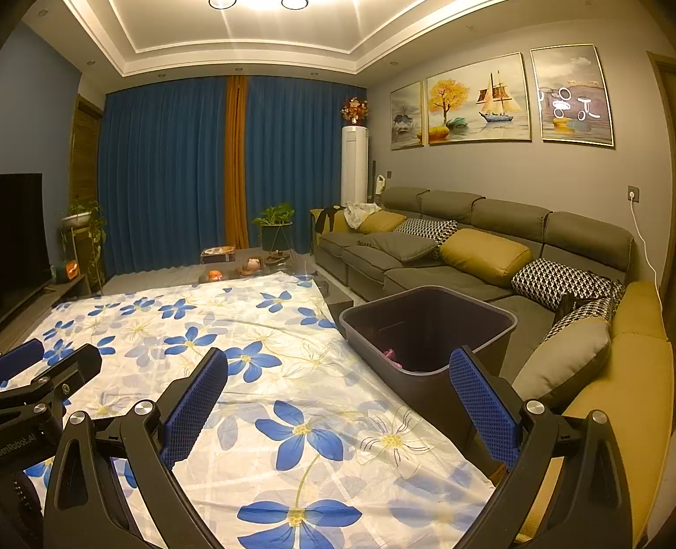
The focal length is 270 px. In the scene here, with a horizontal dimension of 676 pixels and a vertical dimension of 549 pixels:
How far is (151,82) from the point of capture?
211.1cm

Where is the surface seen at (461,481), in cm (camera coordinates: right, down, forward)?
(12.2, 20.3, 18.6)

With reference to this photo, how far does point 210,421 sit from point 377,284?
1617mm

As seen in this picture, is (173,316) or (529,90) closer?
(173,316)

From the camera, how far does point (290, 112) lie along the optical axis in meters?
3.023

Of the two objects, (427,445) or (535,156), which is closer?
(427,445)

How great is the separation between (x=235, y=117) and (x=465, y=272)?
10.050 feet

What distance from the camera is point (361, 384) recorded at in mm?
348

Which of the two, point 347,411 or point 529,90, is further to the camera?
point 529,90

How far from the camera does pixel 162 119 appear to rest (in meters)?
2.381

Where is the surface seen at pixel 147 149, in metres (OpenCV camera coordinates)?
(-2.297, -1.512, 2.418)

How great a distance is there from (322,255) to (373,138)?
186.1 cm

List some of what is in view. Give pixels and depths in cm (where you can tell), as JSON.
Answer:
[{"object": "grey sofa", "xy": [508, 217], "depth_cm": 158.7}, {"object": "small pink scrap", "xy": [391, 356]}, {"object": "bin", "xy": [427, 328], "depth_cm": 54.0}]

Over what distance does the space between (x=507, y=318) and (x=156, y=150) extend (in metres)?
3.593

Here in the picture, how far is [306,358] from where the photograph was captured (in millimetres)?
407

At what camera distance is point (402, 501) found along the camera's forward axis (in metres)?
0.179

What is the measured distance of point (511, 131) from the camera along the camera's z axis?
61.48 inches

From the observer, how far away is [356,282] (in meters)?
2.155
